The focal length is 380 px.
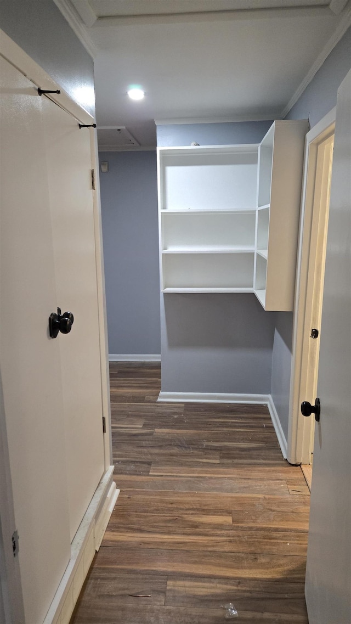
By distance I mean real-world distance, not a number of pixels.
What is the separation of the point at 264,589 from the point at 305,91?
2.69 m

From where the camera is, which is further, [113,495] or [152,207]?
[152,207]

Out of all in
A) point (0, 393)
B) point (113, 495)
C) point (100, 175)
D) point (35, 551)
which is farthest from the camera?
point (100, 175)

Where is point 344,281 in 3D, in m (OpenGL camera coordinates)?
(0.47, 0.08, -1.08)

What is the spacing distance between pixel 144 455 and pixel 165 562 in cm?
93

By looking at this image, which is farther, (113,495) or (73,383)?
(113,495)

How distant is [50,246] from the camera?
131 cm

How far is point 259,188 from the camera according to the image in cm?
310

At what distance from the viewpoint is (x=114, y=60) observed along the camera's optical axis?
1971 mm

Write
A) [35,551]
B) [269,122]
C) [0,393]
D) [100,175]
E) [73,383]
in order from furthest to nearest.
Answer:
[100,175], [269,122], [73,383], [35,551], [0,393]

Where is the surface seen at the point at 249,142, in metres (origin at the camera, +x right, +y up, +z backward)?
(0.61, 1.39, -3.16)

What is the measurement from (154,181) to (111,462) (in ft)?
9.91

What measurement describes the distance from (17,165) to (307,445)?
7.76 ft

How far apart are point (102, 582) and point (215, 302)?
230cm

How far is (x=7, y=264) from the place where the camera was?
1.03 meters

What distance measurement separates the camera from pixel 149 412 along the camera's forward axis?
3.39 metres

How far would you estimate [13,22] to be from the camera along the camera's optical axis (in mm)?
1133

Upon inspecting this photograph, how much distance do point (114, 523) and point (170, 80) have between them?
2.55 m

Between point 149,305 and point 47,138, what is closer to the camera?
point 47,138

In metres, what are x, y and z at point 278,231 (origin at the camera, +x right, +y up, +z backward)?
(0.66, 0.52, -2.47)

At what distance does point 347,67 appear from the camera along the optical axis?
5.27 ft

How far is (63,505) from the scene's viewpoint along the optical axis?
4.72 feet

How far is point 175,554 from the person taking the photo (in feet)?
6.15
